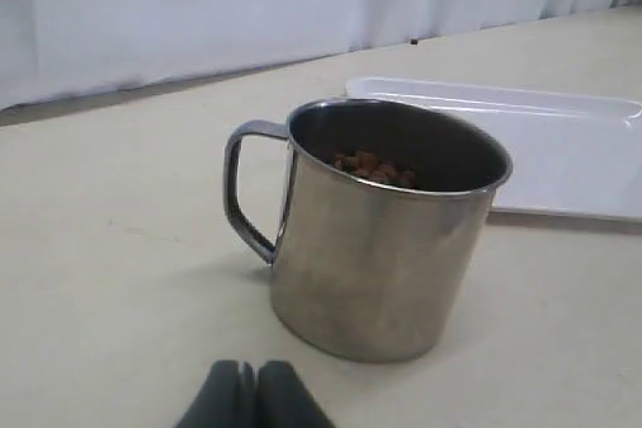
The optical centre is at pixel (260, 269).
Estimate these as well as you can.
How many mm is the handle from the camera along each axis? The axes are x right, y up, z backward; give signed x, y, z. (0, 10, -266)
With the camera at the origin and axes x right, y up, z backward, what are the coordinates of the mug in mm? (37, 4, -214)
